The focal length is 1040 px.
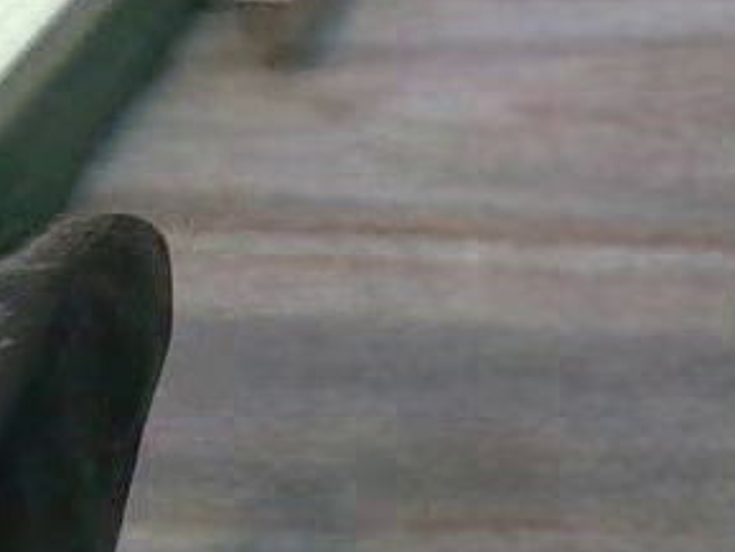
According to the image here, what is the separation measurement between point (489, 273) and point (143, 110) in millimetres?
77

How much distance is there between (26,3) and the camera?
7.39 inches

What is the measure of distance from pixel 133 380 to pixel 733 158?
117 mm

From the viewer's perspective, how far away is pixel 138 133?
0.190 metres

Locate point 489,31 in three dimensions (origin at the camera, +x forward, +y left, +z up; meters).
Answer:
(0.205, -0.025, 0.049)

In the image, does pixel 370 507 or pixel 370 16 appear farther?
pixel 370 16

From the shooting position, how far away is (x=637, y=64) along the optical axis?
193mm

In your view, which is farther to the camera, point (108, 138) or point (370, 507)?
point (108, 138)

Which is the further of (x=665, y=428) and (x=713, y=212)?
(x=713, y=212)

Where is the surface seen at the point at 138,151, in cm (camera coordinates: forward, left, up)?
(18.6, 4.1, 2.2)

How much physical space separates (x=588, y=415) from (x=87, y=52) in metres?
0.105

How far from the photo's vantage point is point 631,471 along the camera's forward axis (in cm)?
13.1

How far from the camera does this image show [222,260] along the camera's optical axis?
0.543 ft

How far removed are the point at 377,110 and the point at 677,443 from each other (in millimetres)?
86

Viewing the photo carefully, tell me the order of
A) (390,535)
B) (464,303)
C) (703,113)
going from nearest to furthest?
(390,535), (464,303), (703,113)

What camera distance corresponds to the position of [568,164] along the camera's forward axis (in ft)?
0.573

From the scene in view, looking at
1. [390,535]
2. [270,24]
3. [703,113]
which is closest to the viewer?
[390,535]

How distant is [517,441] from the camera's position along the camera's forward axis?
0.137m

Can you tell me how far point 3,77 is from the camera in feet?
0.559

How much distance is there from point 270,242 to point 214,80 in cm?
4.8

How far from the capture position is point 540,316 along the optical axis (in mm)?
151

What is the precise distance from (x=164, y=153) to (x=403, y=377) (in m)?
0.068

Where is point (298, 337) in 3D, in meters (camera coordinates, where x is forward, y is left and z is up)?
(0.153, 0.010, -0.009)
